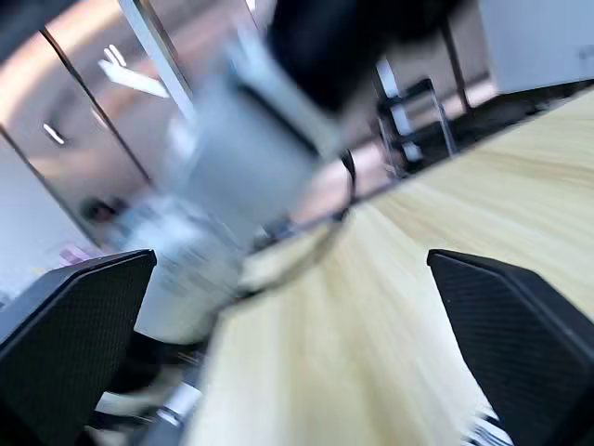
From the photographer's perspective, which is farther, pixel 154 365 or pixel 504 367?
pixel 154 365

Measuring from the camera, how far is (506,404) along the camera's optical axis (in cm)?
6.1

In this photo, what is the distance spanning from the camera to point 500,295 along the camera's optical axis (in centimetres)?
6.1

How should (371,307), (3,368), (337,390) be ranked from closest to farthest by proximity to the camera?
(3,368) → (337,390) → (371,307)

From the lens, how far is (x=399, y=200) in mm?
549

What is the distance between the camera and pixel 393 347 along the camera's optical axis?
0.850 feet

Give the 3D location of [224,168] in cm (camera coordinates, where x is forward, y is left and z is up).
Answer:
(14.3, 3.7, 3.6)

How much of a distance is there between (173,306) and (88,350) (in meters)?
0.100

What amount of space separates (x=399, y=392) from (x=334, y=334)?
4.01 inches

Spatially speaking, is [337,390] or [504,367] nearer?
[504,367]

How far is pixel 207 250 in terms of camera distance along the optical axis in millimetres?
156

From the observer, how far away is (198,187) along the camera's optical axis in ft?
0.484

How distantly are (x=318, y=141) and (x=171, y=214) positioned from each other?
0.289 ft

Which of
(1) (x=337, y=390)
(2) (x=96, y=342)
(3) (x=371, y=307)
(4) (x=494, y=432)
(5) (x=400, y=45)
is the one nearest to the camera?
(2) (x=96, y=342)

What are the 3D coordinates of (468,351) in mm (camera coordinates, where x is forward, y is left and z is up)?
(77, -47, -31)

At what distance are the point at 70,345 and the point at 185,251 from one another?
9.3cm

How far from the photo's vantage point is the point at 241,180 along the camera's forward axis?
14.6 cm

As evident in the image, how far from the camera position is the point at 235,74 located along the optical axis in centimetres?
12.6

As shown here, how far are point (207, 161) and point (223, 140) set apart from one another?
0.53 inches

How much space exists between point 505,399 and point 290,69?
0.136m

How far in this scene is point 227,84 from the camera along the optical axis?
0.127 metres

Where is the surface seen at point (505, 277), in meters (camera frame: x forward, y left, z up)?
(0.061, -0.045, -0.008)
